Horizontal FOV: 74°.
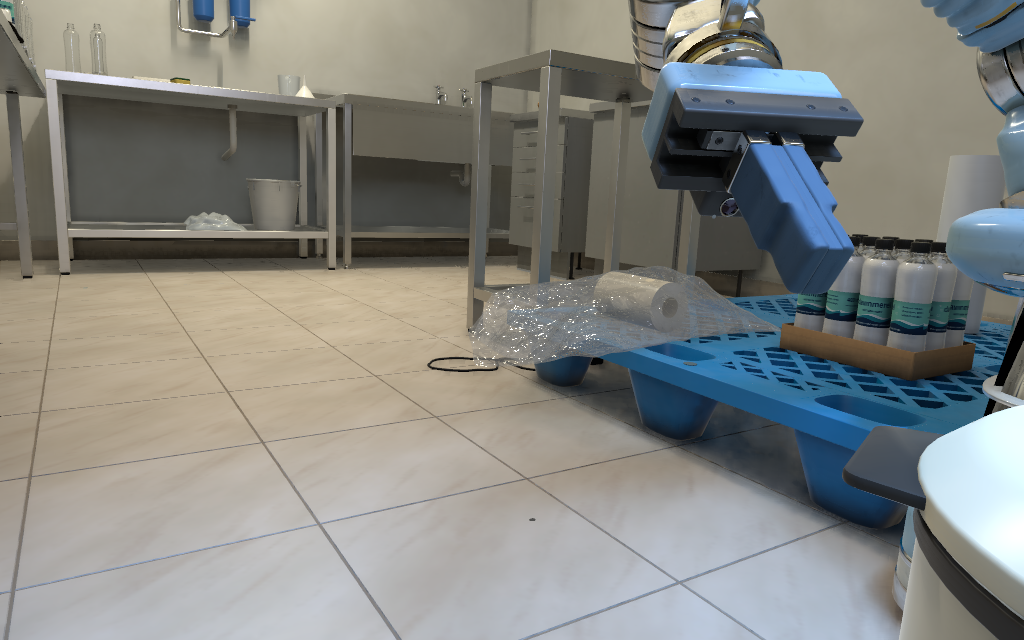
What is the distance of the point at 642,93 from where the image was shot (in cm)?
209.3

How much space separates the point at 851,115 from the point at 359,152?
344.9cm

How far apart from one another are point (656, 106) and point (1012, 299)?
98.04 inches

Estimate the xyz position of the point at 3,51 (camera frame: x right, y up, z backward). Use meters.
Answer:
(-1.304, 0.688, -1.752)

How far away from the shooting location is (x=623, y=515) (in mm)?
972

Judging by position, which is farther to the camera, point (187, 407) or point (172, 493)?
point (187, 407)

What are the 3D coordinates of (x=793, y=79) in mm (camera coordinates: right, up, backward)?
(148, 127, -360)

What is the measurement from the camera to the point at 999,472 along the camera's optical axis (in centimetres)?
19.9

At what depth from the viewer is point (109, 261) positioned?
138.98 inches

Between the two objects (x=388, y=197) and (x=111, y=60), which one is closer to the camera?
(x=111, y=60)

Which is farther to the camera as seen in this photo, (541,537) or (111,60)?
(111,60)

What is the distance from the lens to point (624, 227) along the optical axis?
3.08 meters

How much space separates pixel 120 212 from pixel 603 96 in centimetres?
274.7

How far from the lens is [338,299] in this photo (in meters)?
2.69

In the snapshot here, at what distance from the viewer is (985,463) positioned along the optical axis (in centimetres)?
20.8

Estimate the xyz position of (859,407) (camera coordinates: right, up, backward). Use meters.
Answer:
(0.531, -0.134, -1.045)

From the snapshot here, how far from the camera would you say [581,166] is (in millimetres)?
3521

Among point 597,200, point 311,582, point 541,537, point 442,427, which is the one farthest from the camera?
point 597,200

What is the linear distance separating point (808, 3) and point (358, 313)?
2.25 metres

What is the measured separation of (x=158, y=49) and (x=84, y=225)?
99.5 cm

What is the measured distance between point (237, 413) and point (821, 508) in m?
1.04

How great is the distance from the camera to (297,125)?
3977mm

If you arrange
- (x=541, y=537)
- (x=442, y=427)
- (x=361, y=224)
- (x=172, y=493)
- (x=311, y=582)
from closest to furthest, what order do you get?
(x=311, y=582) < (x=541, y=537) < (x=172, y=493) < (x=442, y=427) < (x=361, y=224)
